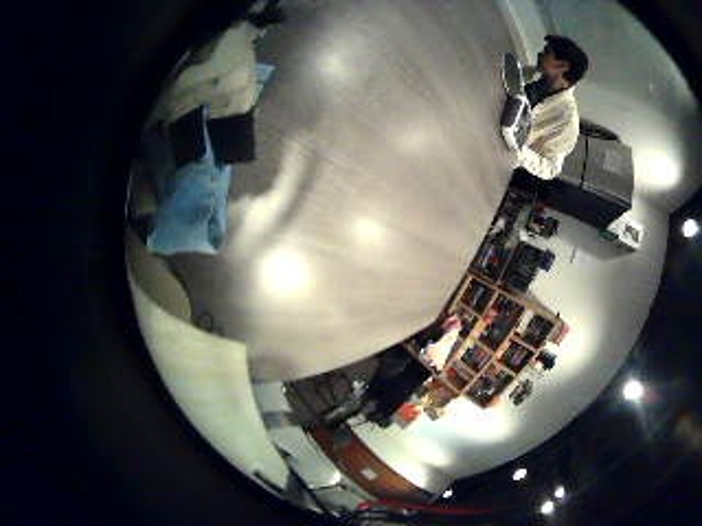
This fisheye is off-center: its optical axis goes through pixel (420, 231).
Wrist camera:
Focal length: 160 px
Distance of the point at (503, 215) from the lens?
196.5 cm or so.
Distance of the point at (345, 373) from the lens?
156.0 cm or so.
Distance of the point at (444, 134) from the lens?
26.0 cm or so.
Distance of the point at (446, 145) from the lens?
27.5 cm or so.
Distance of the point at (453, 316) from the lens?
144.2 cm or so.
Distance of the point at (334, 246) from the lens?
19.9 cm or so.
